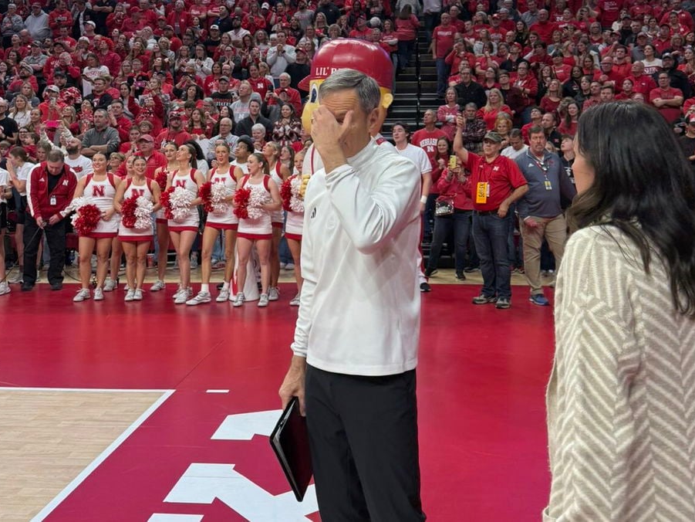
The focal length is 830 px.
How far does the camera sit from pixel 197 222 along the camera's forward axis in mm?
9808

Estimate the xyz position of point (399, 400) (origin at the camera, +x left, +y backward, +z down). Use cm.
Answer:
(-16, -248, 42)

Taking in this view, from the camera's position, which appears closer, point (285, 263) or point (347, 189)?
point (347, 189)

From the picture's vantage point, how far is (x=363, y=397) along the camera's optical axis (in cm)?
246

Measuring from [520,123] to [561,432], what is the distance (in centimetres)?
1246

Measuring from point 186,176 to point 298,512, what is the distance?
6415 mm

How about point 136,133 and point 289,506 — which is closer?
point 289,506

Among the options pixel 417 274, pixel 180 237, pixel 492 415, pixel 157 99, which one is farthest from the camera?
pixel 157 99

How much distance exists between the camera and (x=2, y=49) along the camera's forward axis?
59.3 ft

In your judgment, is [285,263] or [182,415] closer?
[182,415]

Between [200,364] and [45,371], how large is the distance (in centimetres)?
122

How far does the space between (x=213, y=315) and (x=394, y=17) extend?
10.3m

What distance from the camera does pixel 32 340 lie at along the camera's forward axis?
773cm

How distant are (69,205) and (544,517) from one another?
9502 mm

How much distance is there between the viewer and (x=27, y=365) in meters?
6.80

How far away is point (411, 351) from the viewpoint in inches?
100

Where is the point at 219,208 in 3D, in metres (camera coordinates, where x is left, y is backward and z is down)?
(1.47, -9.48, -0.60)

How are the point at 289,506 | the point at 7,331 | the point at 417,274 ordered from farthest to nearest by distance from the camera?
the point at 7,331
the point at 289,506
the point at 417,274

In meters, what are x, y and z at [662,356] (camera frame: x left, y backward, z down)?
(-0.59, -1.56, 0.18)

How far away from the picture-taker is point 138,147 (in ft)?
37.5

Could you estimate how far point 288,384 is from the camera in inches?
107

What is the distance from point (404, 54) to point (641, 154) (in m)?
15.3

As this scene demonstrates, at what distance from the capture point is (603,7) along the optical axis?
16906 mm
